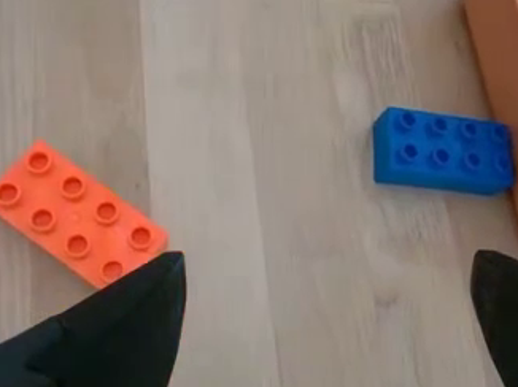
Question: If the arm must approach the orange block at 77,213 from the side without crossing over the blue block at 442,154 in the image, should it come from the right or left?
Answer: left

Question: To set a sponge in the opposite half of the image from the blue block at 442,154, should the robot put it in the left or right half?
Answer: left

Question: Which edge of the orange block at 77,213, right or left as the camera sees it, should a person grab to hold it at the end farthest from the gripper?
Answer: left

